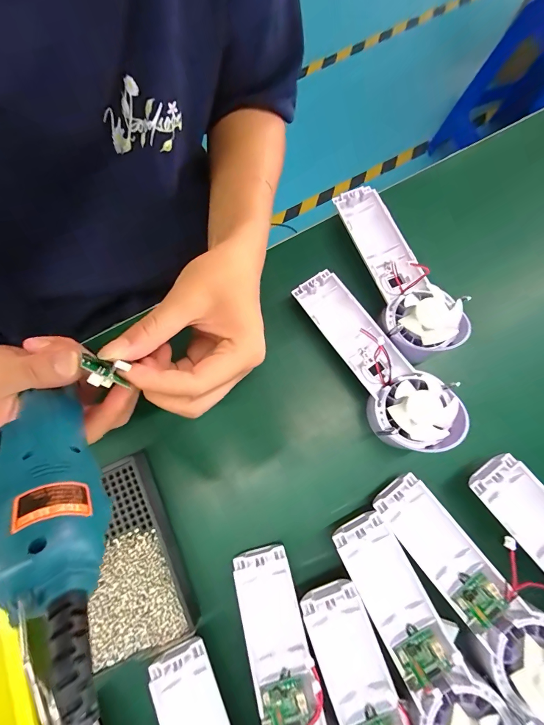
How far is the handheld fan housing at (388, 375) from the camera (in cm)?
27.2
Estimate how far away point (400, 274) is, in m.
0.266
